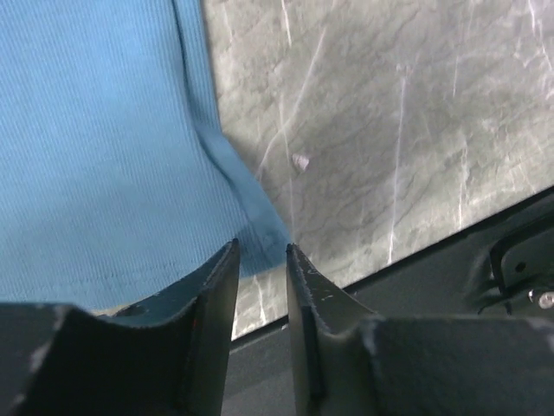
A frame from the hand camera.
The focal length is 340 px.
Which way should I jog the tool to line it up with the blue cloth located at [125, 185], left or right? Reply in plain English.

To center on the blue cloth located at [125, 185], the arm must translate left.

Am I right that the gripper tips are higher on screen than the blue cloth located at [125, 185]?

No.

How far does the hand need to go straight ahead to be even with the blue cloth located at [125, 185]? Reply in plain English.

Ignoring sideways offset, the blue cloth located at [125, 185] is ahead of the fingertips along the gripper's pointing direction by 2.0 cm.

